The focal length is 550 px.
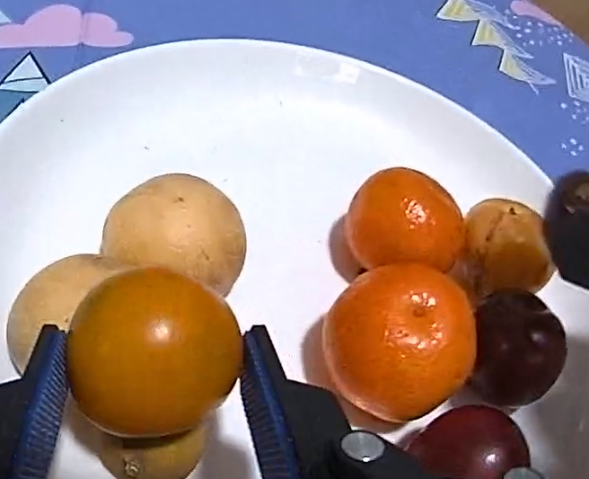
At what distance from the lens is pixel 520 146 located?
330 mm

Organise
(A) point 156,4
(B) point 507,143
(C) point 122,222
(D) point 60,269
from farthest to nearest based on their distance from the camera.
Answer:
(A) point 156,4, (B) point 507,143, (C) point 122,222, (D) point 60,269

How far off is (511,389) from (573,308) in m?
0.072

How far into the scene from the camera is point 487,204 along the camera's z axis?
0.698 feet

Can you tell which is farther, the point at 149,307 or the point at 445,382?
the point at 445,382

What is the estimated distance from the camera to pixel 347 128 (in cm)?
26.3

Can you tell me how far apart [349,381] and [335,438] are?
0.073 metres

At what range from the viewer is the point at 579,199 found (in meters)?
0.145

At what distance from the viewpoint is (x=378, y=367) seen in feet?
0.492

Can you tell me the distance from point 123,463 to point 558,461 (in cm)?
14.7

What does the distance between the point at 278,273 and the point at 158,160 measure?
0.231 feet

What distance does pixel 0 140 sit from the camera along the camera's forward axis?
168 millimetres

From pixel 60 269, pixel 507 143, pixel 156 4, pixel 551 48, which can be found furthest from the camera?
pixel 551 48

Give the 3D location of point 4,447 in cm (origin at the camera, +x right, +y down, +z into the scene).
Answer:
(-4.2, 3.3, 7.1)

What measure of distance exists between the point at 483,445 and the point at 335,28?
303mm

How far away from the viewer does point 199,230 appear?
0.167 meters

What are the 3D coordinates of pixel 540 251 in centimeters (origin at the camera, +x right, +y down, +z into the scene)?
(9.6, 0.5, 19.8)

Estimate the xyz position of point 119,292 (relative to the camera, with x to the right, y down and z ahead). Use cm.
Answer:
(-3.5, 1.1, 10.8)

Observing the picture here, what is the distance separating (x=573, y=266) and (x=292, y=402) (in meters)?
0.087

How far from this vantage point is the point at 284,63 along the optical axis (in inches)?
10.18

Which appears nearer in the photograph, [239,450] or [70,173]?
[239,450]

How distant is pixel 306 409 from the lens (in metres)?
0.092

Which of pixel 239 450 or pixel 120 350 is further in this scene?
pixel 239 450
